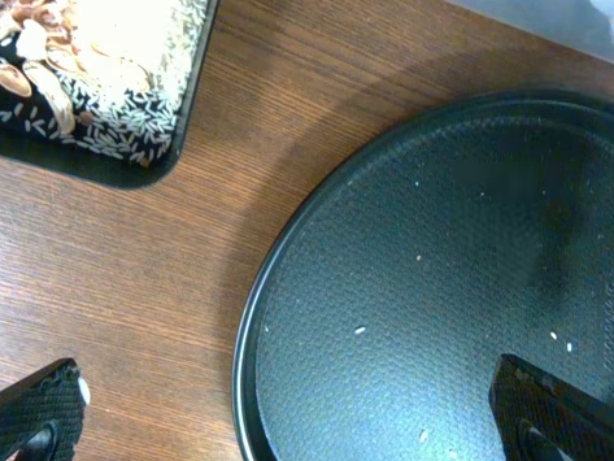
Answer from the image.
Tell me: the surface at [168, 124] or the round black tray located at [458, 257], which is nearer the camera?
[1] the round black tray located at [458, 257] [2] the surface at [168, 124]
2
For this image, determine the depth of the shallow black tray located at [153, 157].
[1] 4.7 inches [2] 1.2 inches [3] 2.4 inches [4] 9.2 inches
4
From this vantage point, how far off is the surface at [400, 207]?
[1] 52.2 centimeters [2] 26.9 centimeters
2
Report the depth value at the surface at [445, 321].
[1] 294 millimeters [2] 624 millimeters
1
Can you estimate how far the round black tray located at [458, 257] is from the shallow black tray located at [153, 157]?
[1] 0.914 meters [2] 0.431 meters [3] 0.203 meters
3
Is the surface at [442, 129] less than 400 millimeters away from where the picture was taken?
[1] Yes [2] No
1
